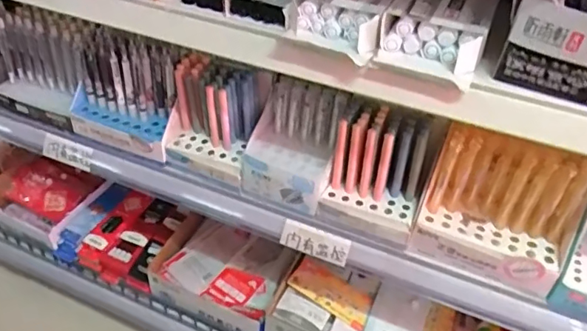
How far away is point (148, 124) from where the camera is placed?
0.74m

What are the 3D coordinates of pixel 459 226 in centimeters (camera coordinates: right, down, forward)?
(19.8, 7.4, 62.8)

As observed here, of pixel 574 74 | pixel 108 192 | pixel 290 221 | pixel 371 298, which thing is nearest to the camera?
pixel 574 74

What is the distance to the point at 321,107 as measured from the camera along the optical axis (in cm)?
66.2

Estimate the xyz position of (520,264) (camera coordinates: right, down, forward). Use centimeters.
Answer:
(25.3, 11.1, 59.0)

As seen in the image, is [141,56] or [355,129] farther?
[141,56]

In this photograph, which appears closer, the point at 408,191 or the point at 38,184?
the point at 408,191

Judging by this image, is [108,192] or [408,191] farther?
[108,192]

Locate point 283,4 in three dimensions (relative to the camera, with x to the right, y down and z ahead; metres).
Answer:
(-0.010, -0.161, 0.523)

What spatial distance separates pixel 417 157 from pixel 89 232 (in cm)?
64.3

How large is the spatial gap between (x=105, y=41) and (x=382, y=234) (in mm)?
460

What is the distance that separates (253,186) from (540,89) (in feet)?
1.17

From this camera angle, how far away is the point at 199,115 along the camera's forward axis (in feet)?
2.31

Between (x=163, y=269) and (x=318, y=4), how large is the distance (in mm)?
571

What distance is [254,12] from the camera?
1.788 ft

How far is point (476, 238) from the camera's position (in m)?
0.62

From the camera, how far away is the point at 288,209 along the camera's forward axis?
0.68 m

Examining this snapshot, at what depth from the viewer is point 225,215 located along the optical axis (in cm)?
75.1

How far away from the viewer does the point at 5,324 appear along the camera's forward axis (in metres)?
1.18

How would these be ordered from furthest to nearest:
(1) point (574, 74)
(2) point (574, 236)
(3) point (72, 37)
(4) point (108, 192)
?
1. (4) point (108, 192)
2. (3) point (72, 37)
3. (2) point (574, 236)
4. (1) point (574, 74)

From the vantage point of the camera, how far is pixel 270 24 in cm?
54.5

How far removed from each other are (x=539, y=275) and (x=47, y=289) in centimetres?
100.0

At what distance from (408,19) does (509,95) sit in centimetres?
11.5
